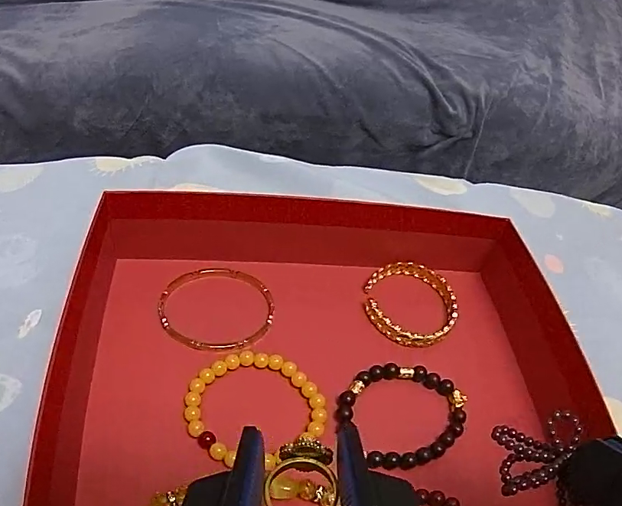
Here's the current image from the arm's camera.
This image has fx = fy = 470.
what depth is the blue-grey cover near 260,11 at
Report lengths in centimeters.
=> 80.6 centimeters, roughly.
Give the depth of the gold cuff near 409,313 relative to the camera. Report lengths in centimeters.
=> Roughly 26.8 centimeters from the viewpoint.
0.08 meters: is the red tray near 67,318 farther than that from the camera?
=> Yes
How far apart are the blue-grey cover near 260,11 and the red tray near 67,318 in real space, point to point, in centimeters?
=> About 79.6 centimeters.
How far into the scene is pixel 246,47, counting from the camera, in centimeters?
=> The depth is 71.2 centimeters.
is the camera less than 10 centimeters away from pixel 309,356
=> No
